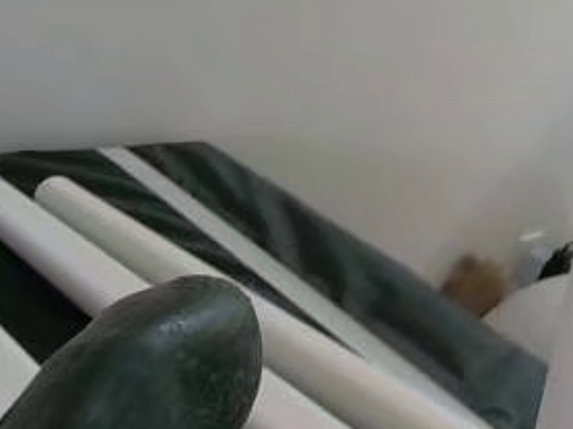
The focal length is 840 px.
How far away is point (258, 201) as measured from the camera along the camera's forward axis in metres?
0.70

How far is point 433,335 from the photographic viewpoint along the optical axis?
0.55 metres

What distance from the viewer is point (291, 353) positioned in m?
0.45

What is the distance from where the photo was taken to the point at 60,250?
1.637 feet

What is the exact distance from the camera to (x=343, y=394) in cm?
42.1

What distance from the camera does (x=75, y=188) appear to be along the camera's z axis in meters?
0.57

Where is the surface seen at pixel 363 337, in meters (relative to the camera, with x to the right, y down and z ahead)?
(0.050, 0.079, 0.530)

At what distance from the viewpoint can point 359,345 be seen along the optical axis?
1.696ft

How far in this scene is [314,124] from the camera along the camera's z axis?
872 mm

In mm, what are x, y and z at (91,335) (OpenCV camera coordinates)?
(-17, 11, 77)

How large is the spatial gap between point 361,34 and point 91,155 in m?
0.31

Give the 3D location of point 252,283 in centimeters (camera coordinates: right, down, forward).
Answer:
(-2.1, 4.6, 55.6)

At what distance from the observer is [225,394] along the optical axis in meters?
0.09

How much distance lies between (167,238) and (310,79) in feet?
1.05
